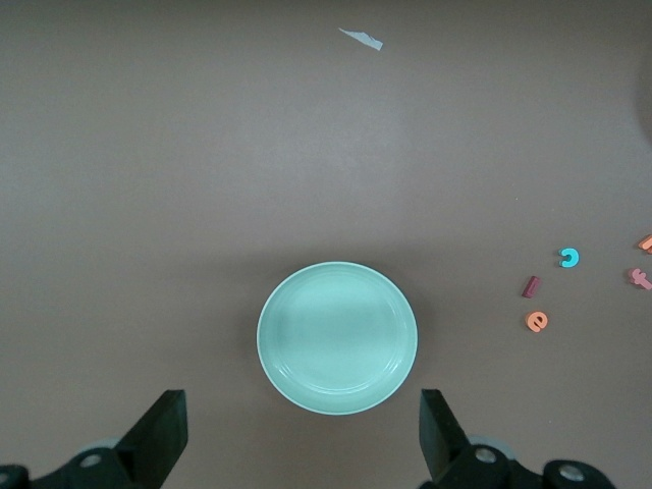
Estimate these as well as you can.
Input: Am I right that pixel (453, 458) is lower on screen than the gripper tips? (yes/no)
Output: yes
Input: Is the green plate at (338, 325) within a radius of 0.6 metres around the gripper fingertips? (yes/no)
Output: yes
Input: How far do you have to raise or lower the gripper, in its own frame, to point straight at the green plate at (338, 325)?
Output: 0.064 metres down
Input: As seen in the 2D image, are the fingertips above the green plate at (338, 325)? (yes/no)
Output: no
